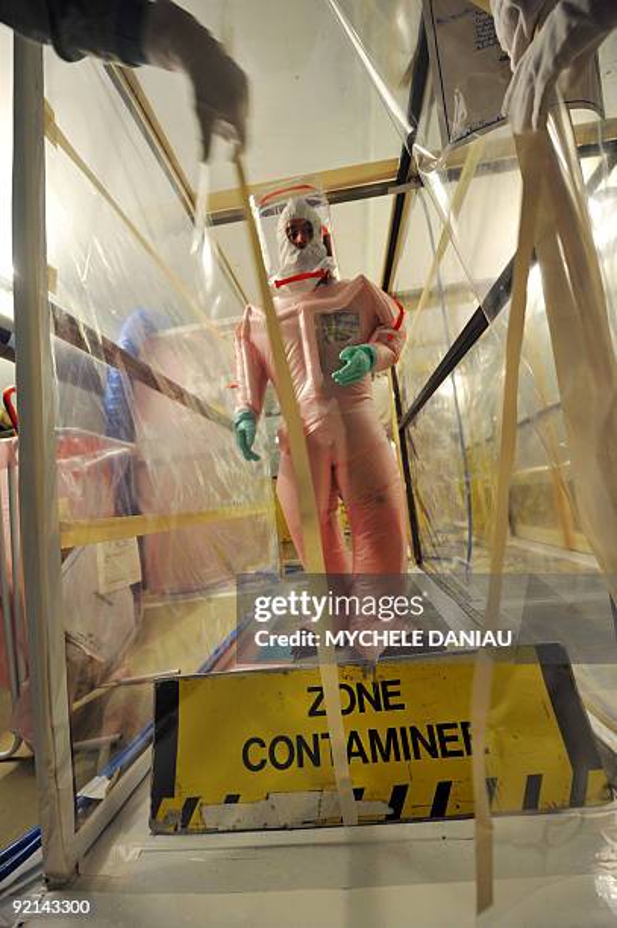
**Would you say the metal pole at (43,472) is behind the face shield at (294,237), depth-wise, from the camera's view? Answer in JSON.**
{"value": false}

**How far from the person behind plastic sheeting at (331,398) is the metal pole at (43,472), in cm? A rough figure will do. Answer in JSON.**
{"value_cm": 100}

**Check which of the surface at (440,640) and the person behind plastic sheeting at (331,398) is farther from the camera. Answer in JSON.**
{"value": "person behind plastic sheeting at (331,398)"}

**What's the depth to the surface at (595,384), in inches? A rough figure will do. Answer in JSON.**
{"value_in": 38}

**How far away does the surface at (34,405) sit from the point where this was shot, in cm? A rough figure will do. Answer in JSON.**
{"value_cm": 112}

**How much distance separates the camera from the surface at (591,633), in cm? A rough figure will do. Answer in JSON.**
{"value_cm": 123}

